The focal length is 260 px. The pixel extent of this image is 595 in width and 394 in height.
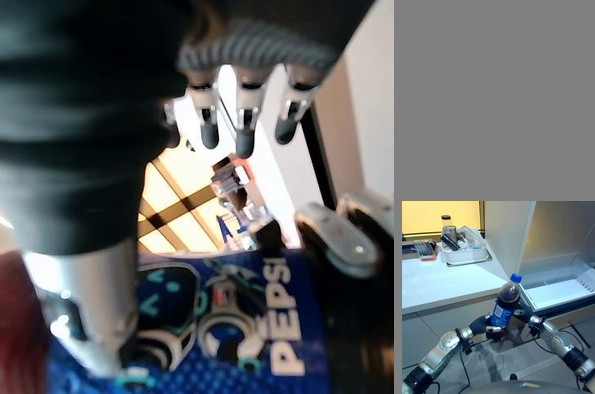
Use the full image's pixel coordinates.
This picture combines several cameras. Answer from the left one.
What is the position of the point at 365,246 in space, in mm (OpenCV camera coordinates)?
(60, 18, 89)

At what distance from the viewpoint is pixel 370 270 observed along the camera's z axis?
84mm

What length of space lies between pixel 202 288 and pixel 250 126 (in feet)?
0.39

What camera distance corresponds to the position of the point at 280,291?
92 mm

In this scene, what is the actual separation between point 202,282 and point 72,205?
6.0cm

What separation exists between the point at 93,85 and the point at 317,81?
10.4cm

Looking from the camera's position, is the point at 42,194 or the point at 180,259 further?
the point at 180,259

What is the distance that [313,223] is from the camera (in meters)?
0.10

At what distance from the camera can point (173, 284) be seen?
99mm

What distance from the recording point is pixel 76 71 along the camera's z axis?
0.159 ft

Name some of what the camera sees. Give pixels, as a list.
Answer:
- label [231,329]

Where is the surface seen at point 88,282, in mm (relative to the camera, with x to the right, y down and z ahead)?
(-28, 22, 67)

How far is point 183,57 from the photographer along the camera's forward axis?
80mm

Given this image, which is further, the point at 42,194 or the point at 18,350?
the point at 18,350

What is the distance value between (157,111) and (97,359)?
0.234 feet

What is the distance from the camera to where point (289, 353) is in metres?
0.08

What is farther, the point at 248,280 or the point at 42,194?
the point at 248,280

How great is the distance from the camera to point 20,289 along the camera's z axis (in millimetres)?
99
